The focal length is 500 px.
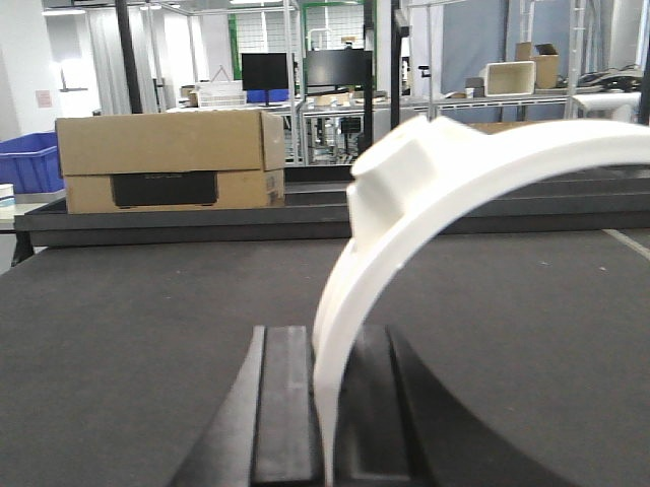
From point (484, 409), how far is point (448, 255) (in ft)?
1.451

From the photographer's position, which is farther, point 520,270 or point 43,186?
point 43,186

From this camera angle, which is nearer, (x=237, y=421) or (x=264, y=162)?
(x=237, y=421)

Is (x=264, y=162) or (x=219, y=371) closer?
(x=219, y=371)

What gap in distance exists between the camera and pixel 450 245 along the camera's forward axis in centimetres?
101.2

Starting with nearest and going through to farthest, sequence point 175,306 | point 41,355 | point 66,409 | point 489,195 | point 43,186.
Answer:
point 489,195 < point 66,409 < point 41,355 < point 175,306 < point 43,186

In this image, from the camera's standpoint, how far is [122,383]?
2.087ft

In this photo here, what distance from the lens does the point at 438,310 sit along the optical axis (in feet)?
2.506

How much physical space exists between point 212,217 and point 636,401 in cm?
82.7

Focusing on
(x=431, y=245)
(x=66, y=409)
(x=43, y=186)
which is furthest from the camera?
(x=43, y=186)

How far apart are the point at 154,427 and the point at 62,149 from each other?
2.564ft

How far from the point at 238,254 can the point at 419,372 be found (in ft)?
3.192

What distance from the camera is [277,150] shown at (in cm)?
118.3

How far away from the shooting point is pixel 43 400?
611 mm

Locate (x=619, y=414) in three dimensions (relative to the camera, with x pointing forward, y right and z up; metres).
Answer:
(0.529, 0.308, -0.196)

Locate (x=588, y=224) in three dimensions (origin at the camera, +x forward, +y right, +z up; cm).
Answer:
(105.8, 55.3, 0.5)

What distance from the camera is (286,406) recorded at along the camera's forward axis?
8.5 centimetres

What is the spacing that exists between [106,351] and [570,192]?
999mm

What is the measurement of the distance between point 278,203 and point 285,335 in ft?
3.601

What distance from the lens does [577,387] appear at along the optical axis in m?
0.574

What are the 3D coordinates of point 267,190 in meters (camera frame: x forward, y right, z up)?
(1.122, -0.125, 0.082)

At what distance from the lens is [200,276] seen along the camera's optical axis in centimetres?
94.4

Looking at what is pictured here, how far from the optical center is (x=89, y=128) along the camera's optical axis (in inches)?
43.21
